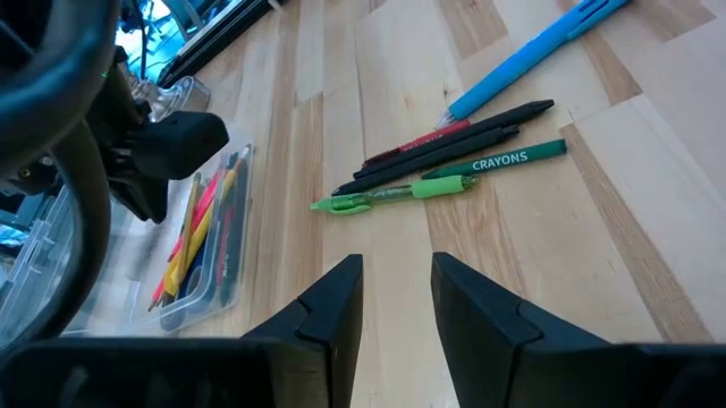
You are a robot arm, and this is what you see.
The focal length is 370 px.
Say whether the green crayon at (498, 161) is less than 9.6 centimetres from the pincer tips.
No.
